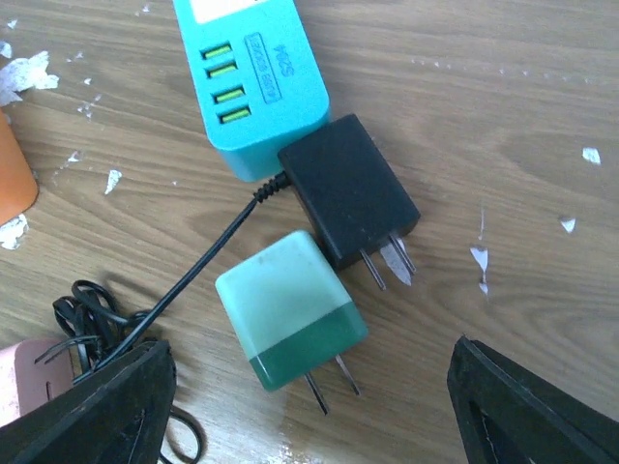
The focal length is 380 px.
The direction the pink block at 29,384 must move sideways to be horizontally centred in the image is right.
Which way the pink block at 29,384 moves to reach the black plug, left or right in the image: right.
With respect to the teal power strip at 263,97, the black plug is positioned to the right in the frame.
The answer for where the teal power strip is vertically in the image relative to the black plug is up.
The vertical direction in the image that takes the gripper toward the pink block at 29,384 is down.
